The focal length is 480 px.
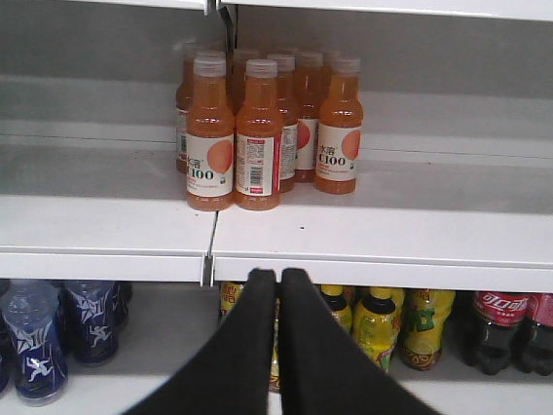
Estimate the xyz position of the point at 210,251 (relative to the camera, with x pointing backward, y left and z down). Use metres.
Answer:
(-0.559, 0.076, 0.051)

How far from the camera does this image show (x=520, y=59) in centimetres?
80.3

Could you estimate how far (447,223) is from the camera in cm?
65.9

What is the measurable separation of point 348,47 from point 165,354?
0.593 m

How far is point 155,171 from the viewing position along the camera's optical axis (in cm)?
76.1

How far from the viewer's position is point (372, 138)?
85.9 cm

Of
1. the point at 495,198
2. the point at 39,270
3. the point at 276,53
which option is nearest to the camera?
the point at 39,270

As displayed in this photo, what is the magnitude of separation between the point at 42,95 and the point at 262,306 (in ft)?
2.735

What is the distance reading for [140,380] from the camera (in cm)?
77.0

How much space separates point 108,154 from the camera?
81.3cm

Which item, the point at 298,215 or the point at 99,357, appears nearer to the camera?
the point at 298,215

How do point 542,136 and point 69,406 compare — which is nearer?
point 69,406

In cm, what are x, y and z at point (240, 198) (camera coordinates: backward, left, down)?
(-65.8, 4.9, -1.3)

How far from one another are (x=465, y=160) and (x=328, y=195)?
1.037 ft

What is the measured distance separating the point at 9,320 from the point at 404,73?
70.2 centimetres

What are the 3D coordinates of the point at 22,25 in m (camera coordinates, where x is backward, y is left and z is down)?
(-0.755, 0.399, -0.287)

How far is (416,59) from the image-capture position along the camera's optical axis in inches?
31.42

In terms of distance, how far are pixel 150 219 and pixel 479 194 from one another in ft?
1.629

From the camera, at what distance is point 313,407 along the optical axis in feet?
0.211

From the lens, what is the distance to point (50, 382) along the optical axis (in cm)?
71.1

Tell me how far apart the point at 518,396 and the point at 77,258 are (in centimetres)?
69.2

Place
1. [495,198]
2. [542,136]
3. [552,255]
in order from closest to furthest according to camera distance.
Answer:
[552,255]
[495,198]
[542,136]

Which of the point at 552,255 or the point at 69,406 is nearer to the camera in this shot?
the point at 552,255
